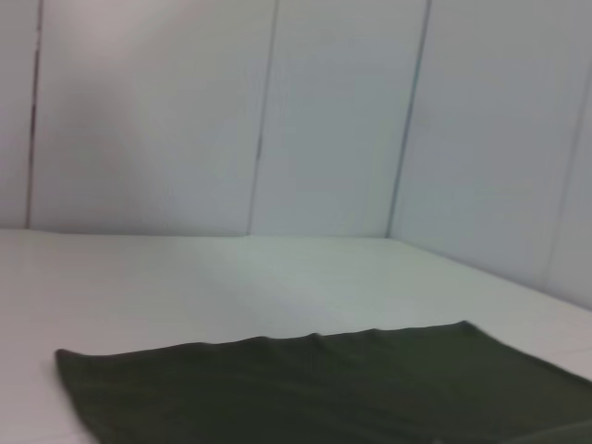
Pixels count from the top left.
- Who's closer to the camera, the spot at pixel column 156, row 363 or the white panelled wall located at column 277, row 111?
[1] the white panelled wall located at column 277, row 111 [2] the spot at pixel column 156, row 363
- [2] the spot at pixel column 156, row 363
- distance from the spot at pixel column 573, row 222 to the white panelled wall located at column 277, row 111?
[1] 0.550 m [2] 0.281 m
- [1] 0.550 m
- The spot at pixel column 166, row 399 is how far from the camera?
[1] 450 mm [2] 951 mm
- [1] 450 mm
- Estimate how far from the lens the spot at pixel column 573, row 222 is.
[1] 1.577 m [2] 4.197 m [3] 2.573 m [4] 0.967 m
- [4] 0.967 m
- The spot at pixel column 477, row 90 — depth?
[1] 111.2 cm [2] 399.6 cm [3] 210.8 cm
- [1] 111.2 cm
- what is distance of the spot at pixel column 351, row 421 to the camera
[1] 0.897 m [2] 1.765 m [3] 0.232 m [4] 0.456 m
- [4] 0.456 m
